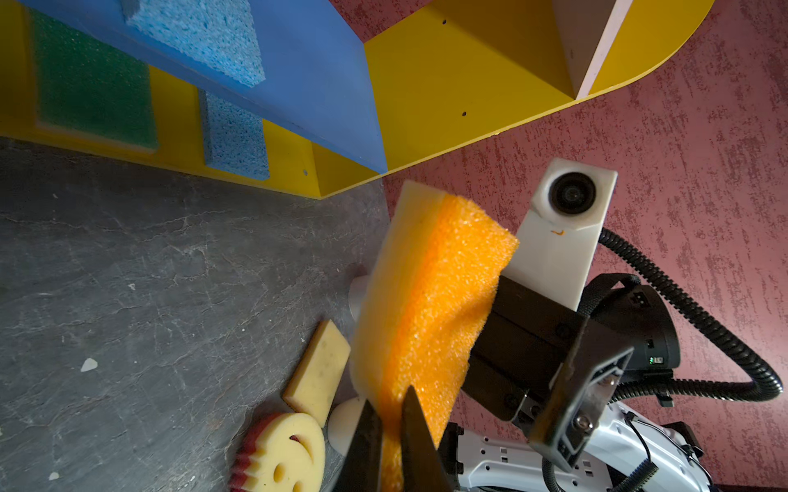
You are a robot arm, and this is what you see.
Operator: Give the lateral move that would center the gripper on the dark green sponge at pixel column 91, row 80.
a: left: 9 inches b: right: 9 inches
Robot: a
Operator: What is the depth gap between the gripper fingertips and the dark green sponge at pixel column 91, row 80, along the approach direction only?
a: 2 inches b: 7 inches c: 16 inches d: 3 inches
Robot: b
